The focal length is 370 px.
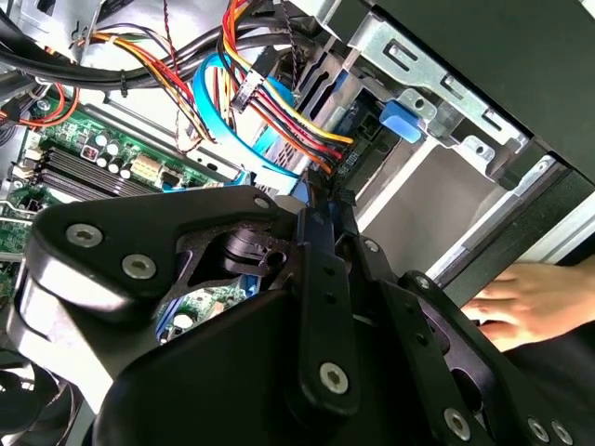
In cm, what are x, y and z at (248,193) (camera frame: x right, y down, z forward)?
(-1.4, -0.8, 11.2)

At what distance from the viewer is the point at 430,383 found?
0.238 feet

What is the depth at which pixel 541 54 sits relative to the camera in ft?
0.399

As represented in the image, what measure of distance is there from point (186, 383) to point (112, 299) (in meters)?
0.021

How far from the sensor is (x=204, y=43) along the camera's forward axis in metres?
0.210

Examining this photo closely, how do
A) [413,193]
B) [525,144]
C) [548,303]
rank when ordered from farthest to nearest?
[548,303]
[413,193]
[525,144]

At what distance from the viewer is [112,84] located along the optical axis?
21.6 cm

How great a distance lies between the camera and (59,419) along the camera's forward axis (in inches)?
12.13

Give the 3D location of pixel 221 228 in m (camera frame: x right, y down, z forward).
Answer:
(-0.020, 0.002, 0.097)

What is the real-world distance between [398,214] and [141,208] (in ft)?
0.671

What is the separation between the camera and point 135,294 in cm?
6.6

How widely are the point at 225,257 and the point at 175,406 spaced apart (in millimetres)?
58

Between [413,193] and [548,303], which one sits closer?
[413,193]

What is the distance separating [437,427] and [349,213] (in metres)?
0.088

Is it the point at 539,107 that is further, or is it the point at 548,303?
the point at 548,303

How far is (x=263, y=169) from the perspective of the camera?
15.1cm

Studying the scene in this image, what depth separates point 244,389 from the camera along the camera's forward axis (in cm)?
6.4

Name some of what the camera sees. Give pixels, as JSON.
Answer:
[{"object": "flat blue cable", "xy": [204, 101]}]
